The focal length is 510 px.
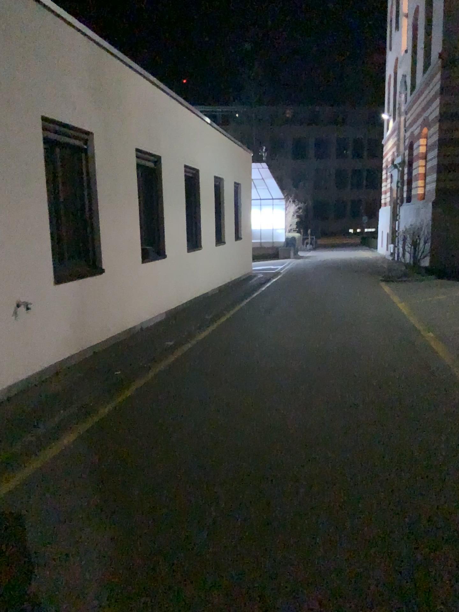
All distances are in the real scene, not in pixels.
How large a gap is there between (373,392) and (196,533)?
104 inches

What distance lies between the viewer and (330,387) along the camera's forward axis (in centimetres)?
499

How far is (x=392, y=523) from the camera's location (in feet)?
8.79

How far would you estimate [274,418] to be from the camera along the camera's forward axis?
426 centimetres

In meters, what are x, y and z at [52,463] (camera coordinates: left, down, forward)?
(1.23, 1.15, 3.55)

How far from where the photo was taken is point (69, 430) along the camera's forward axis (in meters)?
4.16

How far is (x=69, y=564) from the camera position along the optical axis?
95.7 inches

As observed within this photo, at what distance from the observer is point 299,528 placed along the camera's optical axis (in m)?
2.66

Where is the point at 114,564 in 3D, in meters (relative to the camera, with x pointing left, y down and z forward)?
(0.54, 1.26, 2.42)

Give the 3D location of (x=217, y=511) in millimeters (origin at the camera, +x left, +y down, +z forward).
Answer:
(61, 1191, 2852)

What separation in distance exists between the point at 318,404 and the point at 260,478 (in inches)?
57.9

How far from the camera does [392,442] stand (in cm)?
370

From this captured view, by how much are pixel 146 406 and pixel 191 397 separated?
0.45 m

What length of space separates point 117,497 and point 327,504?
124 centimetres

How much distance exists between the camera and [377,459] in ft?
11.3

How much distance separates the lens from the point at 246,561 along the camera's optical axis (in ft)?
7.85
